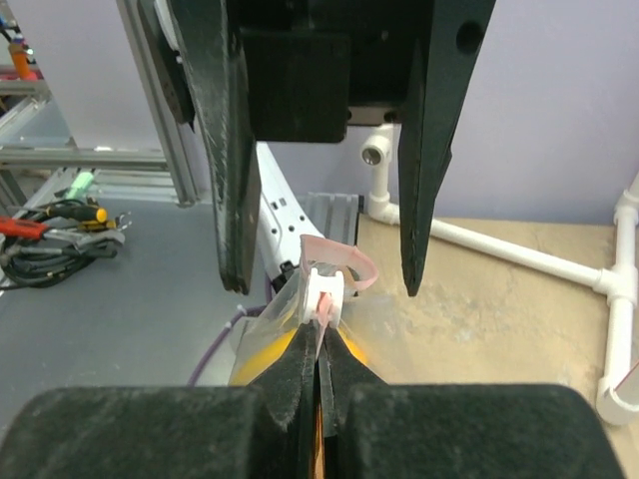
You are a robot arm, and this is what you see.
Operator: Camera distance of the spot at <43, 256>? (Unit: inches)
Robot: I'd estimate 25.9 inches.
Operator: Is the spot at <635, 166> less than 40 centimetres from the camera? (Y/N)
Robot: N
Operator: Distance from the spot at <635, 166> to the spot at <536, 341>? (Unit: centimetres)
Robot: I'd say 33.5 centimetres.
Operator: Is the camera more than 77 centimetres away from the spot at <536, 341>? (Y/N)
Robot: N
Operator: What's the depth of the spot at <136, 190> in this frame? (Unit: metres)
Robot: Approximately 0.805 metres.
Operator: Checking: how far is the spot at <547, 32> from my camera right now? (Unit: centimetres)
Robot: Roughly 54.3 centimetres from the viewpoint.
